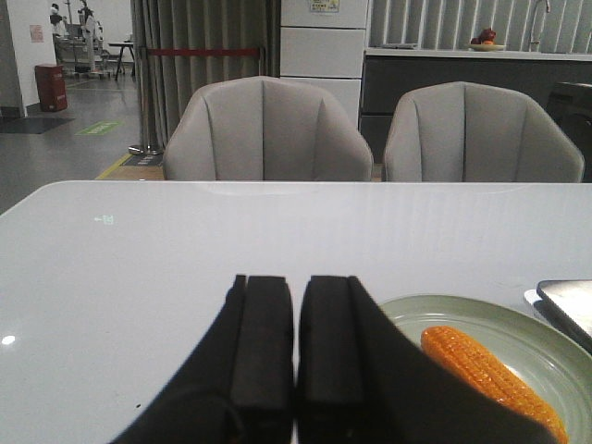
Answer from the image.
is the spot at pixel (487,206) more distant from the lens than the corn near (490,375)
Answer in JSON.
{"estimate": true}
What depth does the camera see the spot at pixel (562,344) at, in cm? Answer in JSON.
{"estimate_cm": 38.6}
Please report the distance between the lens and the spot at pixel (484,151). (Unit: cm) Answer in JSON.
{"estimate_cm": 119.3}
